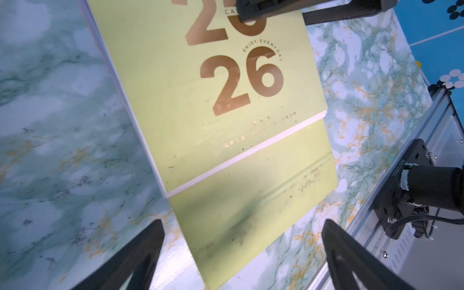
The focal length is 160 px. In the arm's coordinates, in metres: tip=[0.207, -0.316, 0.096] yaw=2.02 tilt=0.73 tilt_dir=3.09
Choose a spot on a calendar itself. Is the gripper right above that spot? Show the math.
Calendar itself: pixel (220, 83)
Where the gripper would land: (230, 219)
Error right in the picture ≈ -0.012 m
Error up in the picture ≈ 0.085 m
Picture right, in the arm's axes = (cos(yaw), sin(yaw)) = (cos(2.02), sin(2.02)) = (-0.434, 0.901)
Picture up, in the arm's axes = (-sin(yaw), cos(yaw)) = (-0.901, -0.434)
Move = error right · picture right + error up · picture up = -0.012 · (-0.434, 0.901) + 0.085 · (-0.901, -0.434) = (-0.071, -0.048) m
Target = tip + move = (0.207, -0.316) + (-0.071, -0.048) = (0.136, -0.364) m
Length of the move = √((-0.071)² + (-0.048)²) = 0.086 m
Lined up (within 0.02 m)? 0.086 ≥ 0.02, so no
